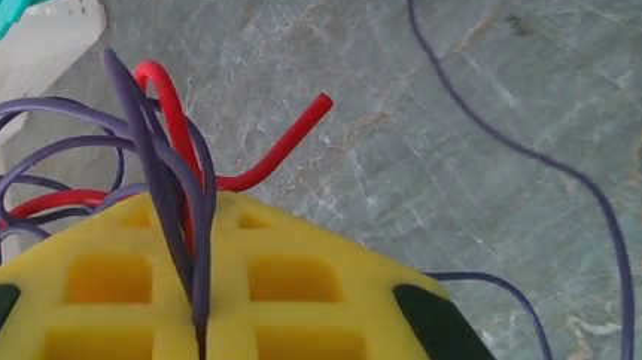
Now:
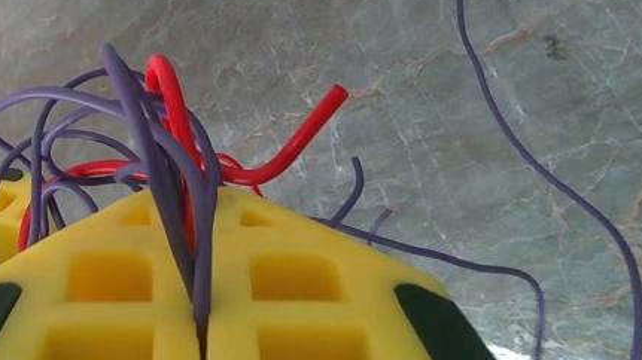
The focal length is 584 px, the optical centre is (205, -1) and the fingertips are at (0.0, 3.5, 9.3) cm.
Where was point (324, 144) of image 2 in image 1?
[350, 178]
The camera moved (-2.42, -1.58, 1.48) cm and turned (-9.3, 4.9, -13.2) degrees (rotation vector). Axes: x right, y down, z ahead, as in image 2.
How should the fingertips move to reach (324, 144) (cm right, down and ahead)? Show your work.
Same point in image 1: (350, 178)
Lens distortion: small
Corrected for the turn = (350, 178) rotated by (9.3, -4.9, 13.2) degrees = (262, 98)
Parallax in x = 262 - 324 = -62 px
Pixels from centre = 262 - 205 = 57 px
Depth = (focal length * move right - pixels from centre * move ahead) / parallax = (584 * (-2.42) - 57 * 1.48) / (-62) = (-1413.28 - 84.36) / (-62) = -1497.64 / (-62) = 24.2 cm
Right of the camera = (x - centre x) * depth / focal length = (324 - 205) * 24.2 / 584 = 4.9 cm
Down from the camera = (y - centre y) * depth / focal length = (144 - (-1)) * 24.2 / 584 = 6.0 cm
Offset = (right, down, depth) - fingertips = (4.9, 6.0, 24.2) - (0.0, 3.5, 9.3) = (4.9, 2.5, 14.9) cm
Would the fingertips close on that exact spot? no
